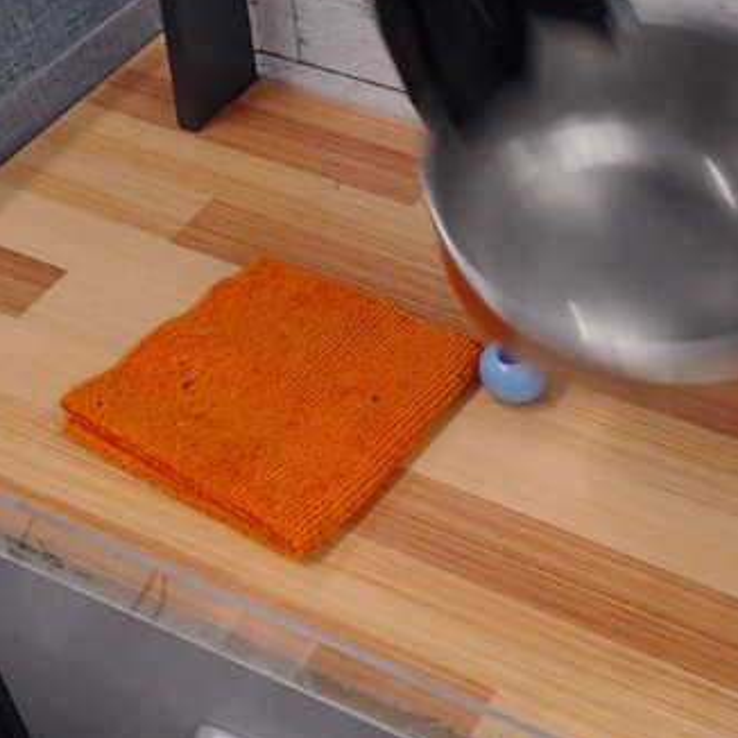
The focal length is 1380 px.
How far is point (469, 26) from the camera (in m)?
0.341
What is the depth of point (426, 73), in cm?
36.9
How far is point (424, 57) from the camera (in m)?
0.366
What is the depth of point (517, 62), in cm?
37.4
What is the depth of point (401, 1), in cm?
35.1
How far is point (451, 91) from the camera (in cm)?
38.1
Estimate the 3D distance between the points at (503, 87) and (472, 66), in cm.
2.2
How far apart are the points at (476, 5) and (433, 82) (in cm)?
4.1
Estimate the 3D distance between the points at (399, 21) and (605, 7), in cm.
5.9
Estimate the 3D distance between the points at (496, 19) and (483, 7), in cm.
0.7
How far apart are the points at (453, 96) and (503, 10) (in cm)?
4.4
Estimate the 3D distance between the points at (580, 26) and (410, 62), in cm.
5.5
